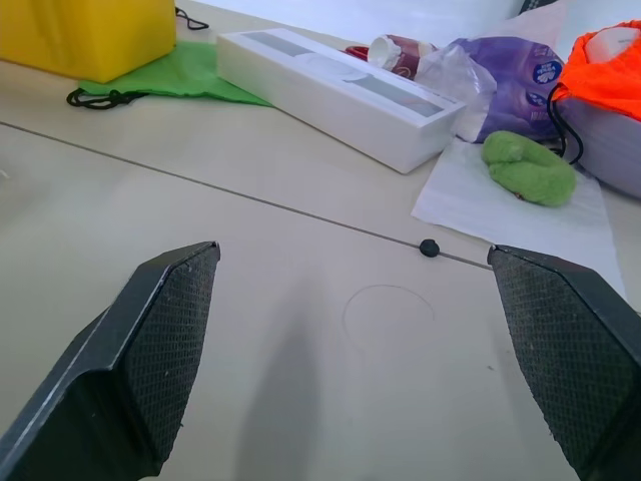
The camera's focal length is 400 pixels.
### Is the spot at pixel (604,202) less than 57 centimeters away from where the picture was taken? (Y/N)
Y

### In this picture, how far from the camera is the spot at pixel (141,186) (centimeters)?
roughly 21.1 centimeters

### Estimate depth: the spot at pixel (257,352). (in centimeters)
roughly 14.2 centimeters

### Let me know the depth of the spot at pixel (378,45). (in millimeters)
roughly 392 millimeters

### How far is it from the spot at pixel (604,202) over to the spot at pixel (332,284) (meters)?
roughly 0.253 meters

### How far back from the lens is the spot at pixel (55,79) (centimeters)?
roughly 30.0 centimeters

